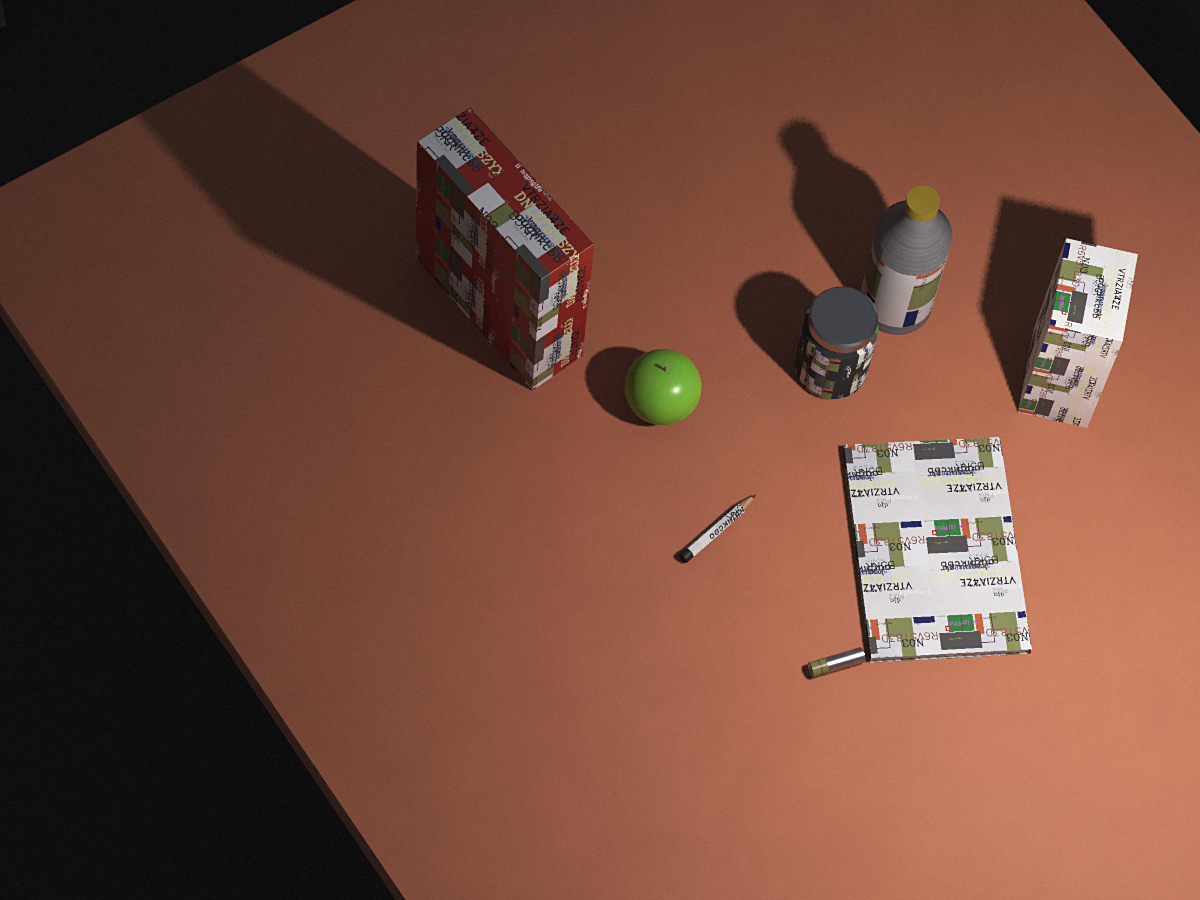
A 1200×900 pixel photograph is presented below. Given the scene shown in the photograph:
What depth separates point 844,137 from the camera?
324.0cm

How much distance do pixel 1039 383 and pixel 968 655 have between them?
10.26 inches

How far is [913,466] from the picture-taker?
3073 millimetres

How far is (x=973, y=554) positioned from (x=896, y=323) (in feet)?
0.78

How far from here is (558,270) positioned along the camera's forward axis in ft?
9.59

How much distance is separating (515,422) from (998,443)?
445 mm

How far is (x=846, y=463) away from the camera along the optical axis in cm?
307.1

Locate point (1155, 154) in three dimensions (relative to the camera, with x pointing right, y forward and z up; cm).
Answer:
(53.8, 325.1, 28.6)

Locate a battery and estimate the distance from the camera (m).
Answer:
(836,662), 2.979 m

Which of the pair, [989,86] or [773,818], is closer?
[773,818]

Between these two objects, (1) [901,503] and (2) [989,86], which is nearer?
(1) [901,503]

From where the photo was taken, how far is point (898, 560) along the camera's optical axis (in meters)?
3.03

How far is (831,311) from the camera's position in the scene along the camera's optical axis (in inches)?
119.44

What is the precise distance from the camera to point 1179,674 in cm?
300.7

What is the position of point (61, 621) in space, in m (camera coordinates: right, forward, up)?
(-0.600, 3.739, -0.191)

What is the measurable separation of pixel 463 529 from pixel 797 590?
1.005 feet

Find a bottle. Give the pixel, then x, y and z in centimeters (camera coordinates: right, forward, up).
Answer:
(907, 261), at (27.7, 302.7, 17.0)

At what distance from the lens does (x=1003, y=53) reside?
3294 millimetres
